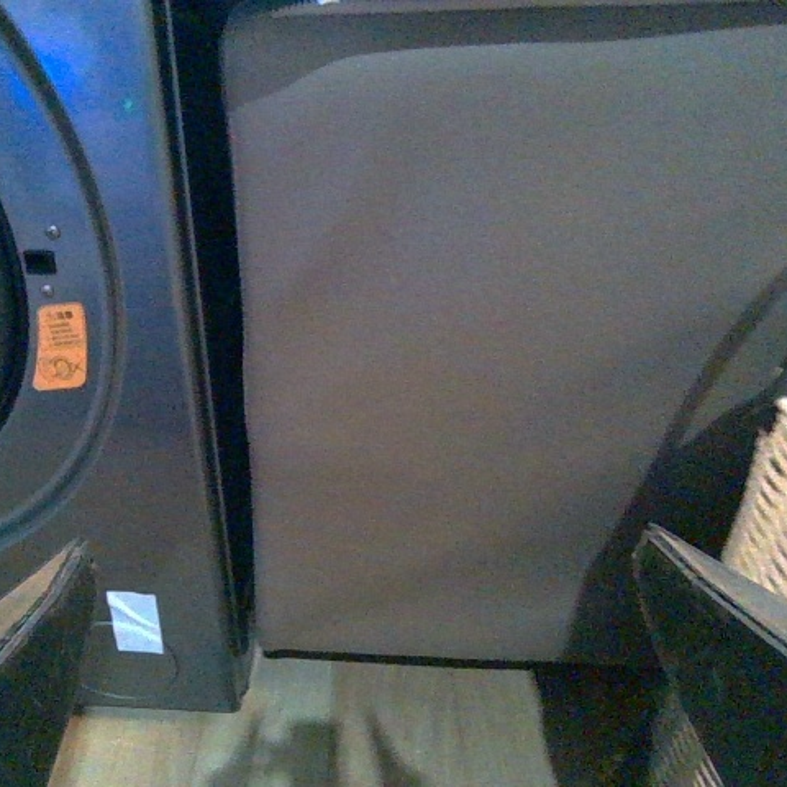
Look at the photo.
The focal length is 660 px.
What's the left-right separation from the fingertips to the woven basket near (776, 492)?
22.4 cm to the right.
Range to the woven basket near (776, 492)?
31.3 cm.
The machine near (133, 327) — left of the gripper or not? Yes or no?
Yes.
camera to the machine near (133, 327) distance pls
34.4 cm.
